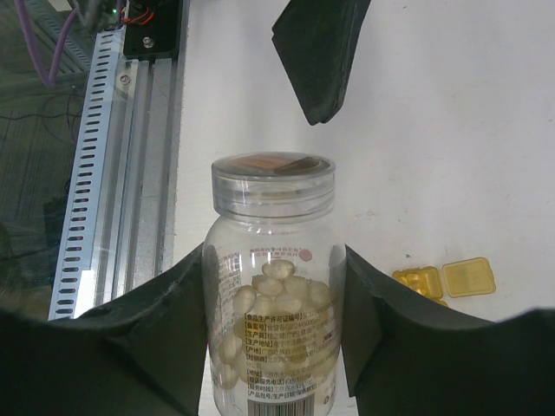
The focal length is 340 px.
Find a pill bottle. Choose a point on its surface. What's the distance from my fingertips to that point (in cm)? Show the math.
Where the fingertips would meet: pixel (275, 250), depth ~ 14.9 cm
Pill bottle: pixel (274, 251), depth ~ 9.6 cm
Ahead = object depth - fingertip depth = 9.6 - 14.9 = -5.3 cm
Right of the fingertips ~ 0.0 cm
Down from the fingertips ~ -0.6 cm
Total distance = sqrt(ahead**2 + right**2 + down**2) = sqrt((-5.3)**2 + 0.0**2 + (-0.6)**2) = 5.3 cm
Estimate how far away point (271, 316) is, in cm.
9.9
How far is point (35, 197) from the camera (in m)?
0.45
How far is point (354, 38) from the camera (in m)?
0.15
